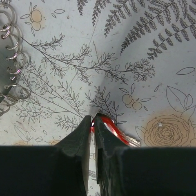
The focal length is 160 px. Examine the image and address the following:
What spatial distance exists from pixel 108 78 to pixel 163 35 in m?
0.052

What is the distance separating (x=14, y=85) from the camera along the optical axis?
0.161 meters

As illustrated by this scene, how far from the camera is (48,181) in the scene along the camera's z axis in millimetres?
30

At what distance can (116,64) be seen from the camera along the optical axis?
0.132m

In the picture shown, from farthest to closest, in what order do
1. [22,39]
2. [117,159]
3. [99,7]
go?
[22,39]
[99,7]
[117,159]

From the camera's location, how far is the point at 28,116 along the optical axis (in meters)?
0.177

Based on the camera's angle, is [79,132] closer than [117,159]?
No

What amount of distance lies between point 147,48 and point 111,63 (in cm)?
2.9

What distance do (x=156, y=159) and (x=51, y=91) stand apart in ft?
0.454

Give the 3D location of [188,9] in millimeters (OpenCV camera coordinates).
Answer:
(60, -59, 108)

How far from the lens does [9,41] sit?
148 mm

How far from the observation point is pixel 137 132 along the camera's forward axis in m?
0.150

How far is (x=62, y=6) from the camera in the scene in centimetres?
12.6

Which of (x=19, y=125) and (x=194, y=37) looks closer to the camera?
(x=194, y=37)

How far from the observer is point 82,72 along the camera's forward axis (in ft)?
0.466

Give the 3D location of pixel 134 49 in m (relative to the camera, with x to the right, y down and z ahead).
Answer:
(0.028, -0.037, 0.125)

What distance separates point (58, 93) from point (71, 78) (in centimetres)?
2.2
